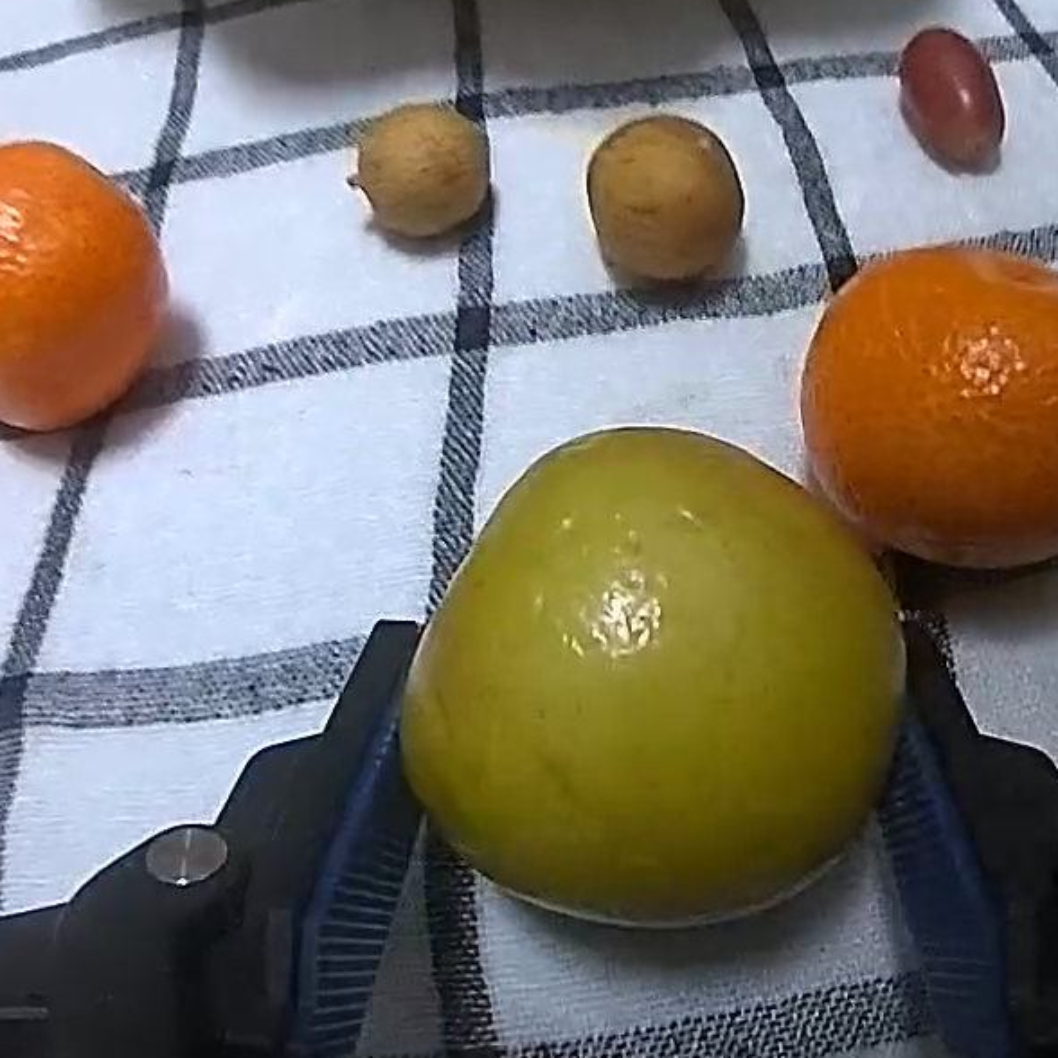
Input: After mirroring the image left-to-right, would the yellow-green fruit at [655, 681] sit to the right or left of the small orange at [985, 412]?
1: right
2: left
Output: 1: right
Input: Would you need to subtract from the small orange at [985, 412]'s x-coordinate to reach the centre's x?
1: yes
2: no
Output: 1: yes
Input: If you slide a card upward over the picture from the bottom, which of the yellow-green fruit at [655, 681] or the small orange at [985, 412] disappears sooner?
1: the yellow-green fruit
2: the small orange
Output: 1: the yellow-green fruit
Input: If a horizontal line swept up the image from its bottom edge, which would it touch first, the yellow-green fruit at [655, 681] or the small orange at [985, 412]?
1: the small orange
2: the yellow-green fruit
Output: 2: the yellow-green fruit
